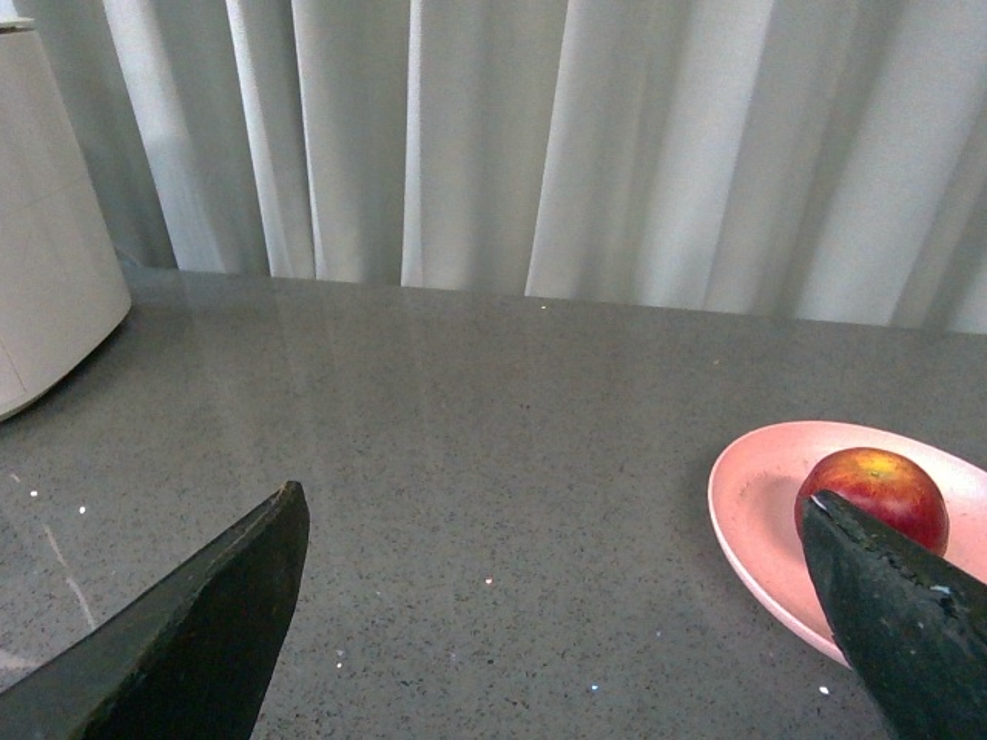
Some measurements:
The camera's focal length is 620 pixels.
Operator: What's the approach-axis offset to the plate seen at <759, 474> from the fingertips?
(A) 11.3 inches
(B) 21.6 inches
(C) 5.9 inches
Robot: (A) 11.3 inches
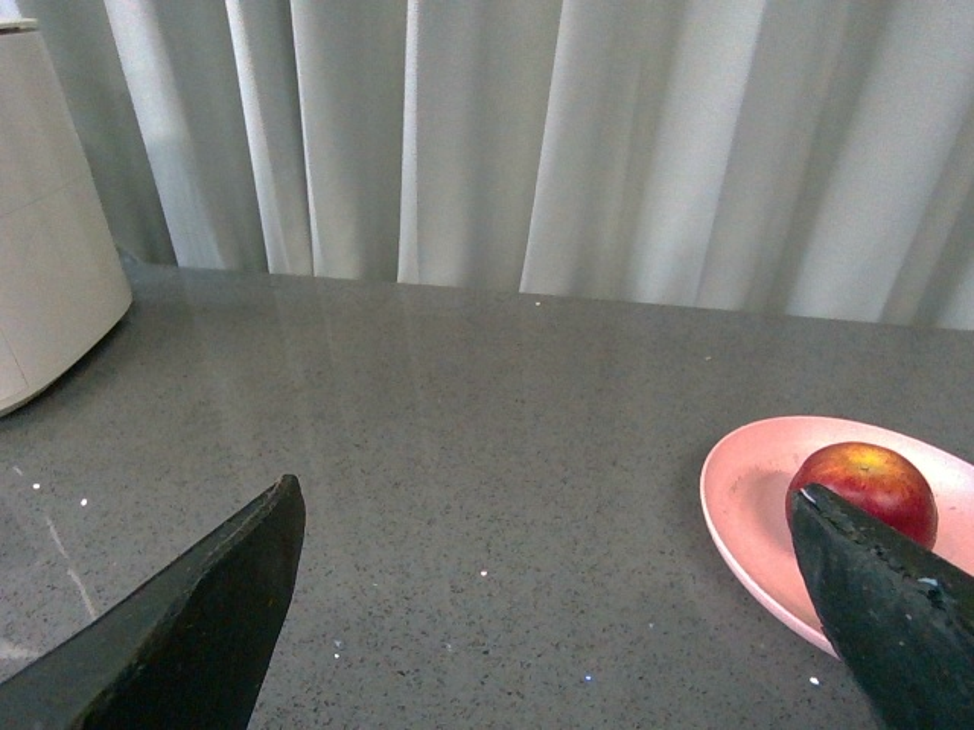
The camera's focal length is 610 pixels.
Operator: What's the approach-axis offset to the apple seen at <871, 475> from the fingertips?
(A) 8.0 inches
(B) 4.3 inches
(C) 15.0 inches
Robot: (A) 8.0 inches
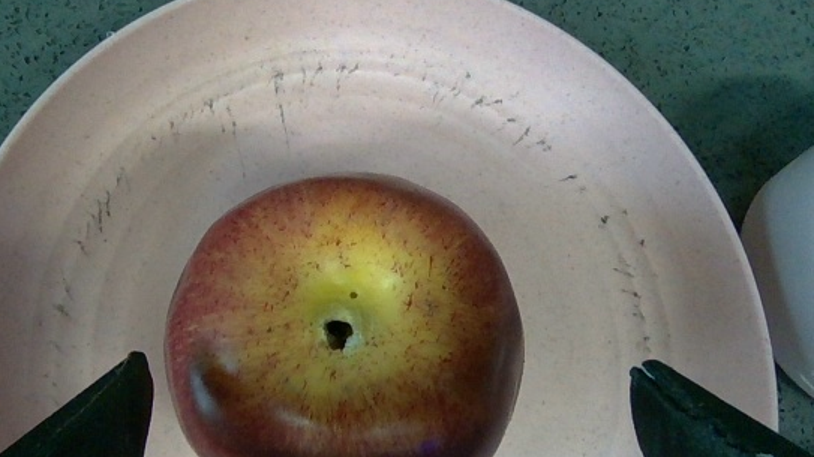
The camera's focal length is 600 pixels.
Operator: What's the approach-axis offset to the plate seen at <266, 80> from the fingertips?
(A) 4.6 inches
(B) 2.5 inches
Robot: (A) 4.6 inches
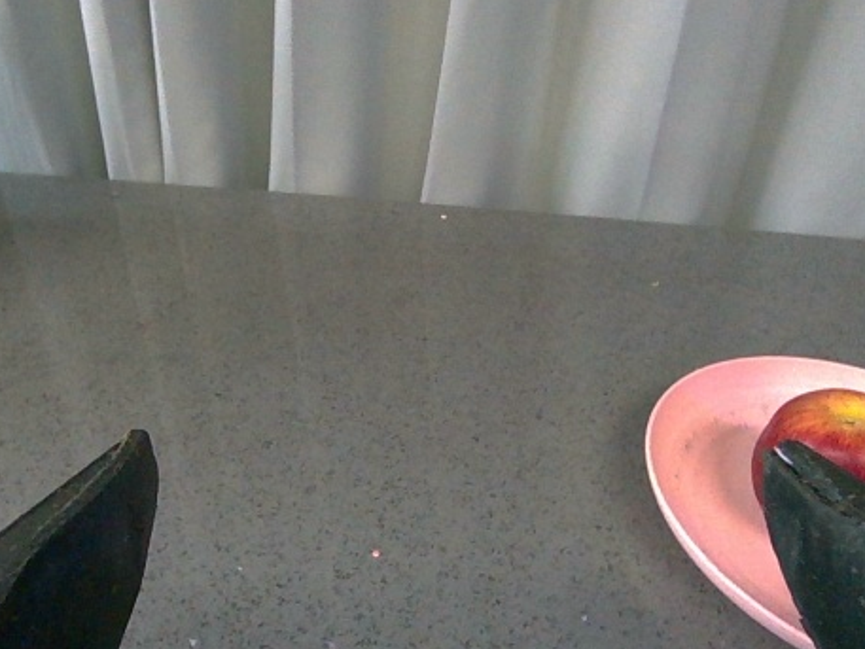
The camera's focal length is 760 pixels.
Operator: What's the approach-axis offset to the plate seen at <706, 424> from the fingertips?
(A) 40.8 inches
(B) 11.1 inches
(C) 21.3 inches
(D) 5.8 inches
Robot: (B) 11.1 inches
